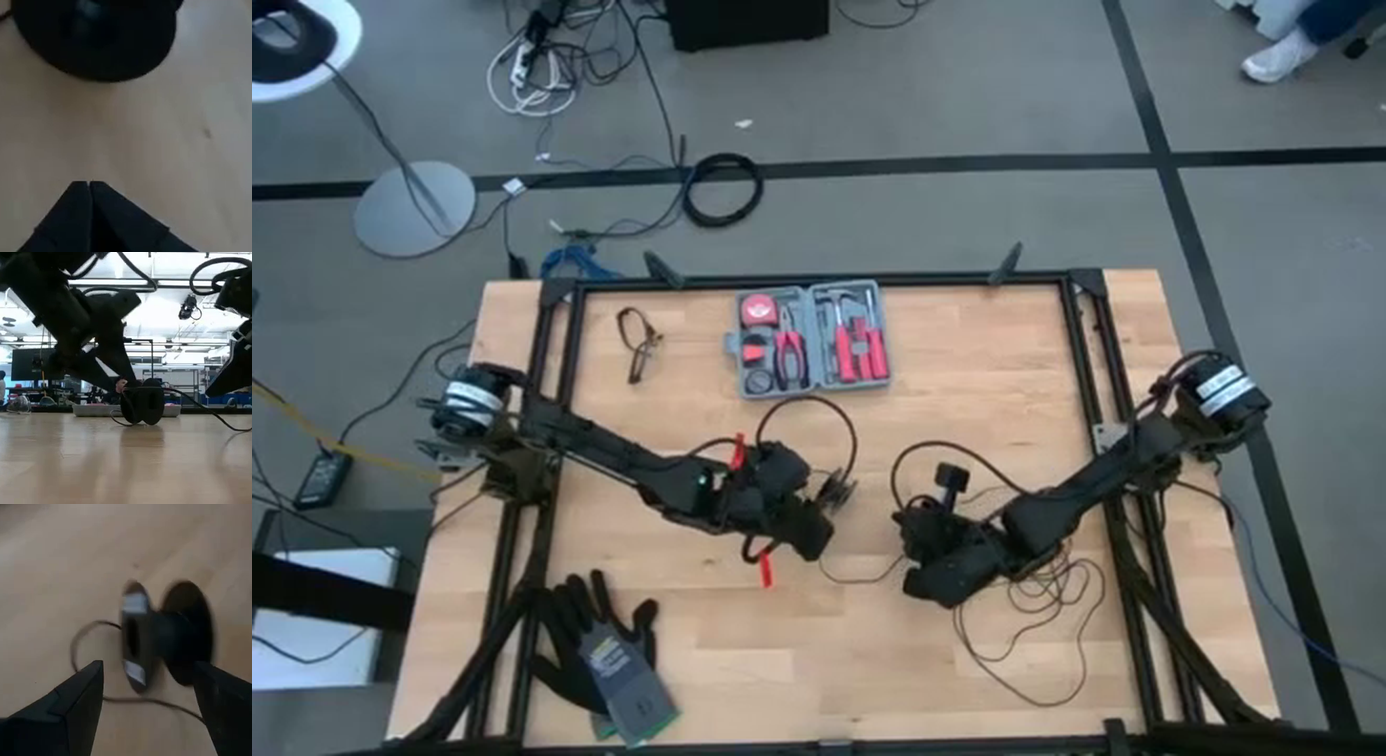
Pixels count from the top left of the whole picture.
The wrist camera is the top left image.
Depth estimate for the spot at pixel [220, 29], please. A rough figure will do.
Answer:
approximately 25 cm
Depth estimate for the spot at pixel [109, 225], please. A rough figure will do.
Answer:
approximately 8 cm
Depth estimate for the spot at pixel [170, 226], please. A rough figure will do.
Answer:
approximately 17 cm
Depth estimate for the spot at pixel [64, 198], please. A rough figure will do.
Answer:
approximately 9 cm
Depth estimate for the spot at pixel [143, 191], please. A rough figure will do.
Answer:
approximately 17 cm
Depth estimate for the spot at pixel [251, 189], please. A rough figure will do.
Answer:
approximately 20 cm
